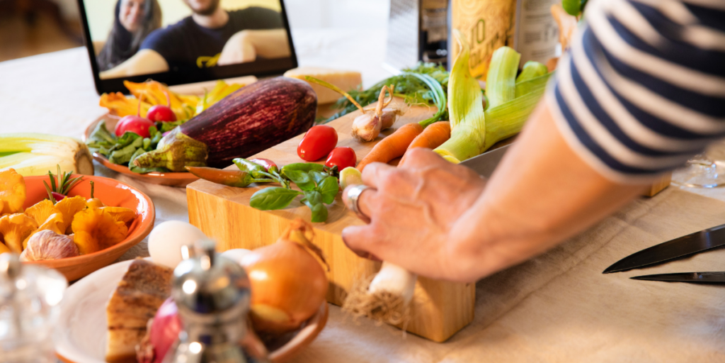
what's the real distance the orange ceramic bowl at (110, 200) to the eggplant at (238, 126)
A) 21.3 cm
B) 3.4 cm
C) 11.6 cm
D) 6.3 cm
A
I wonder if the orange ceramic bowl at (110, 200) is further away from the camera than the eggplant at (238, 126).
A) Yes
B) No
B
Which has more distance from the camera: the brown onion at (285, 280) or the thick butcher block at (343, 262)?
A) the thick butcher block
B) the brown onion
A
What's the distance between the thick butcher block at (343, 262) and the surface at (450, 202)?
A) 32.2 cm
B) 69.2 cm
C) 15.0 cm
C
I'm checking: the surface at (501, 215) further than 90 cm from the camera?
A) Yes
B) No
B
